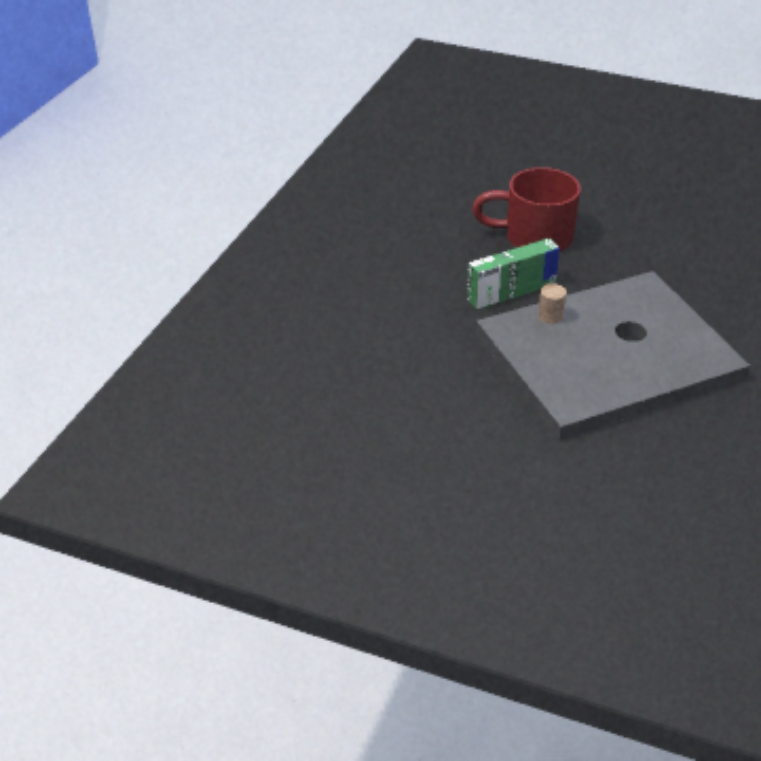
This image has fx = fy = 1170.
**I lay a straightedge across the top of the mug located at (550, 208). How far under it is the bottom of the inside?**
Approx. 5.9 cm.

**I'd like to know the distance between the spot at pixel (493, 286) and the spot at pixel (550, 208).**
Approx. 11.8 cm.

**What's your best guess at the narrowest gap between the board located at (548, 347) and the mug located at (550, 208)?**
Approx. 9.2 cm.

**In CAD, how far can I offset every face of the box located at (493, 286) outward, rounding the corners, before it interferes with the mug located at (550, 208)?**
Approx. 3.7 cm.

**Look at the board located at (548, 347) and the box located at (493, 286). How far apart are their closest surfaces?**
Approx. 3.5 cm.

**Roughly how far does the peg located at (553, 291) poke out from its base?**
Approx. 3.1 cm.

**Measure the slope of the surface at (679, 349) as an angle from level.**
Approx. 0°.

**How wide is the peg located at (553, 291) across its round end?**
Approx. 2.5 cm.

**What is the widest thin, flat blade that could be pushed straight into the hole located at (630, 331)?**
Approx. 3.2 cm.

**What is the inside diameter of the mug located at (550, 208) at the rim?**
Approx. 7.2 cm.

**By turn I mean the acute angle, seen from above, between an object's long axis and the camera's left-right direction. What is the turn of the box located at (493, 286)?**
Approx. 27°.

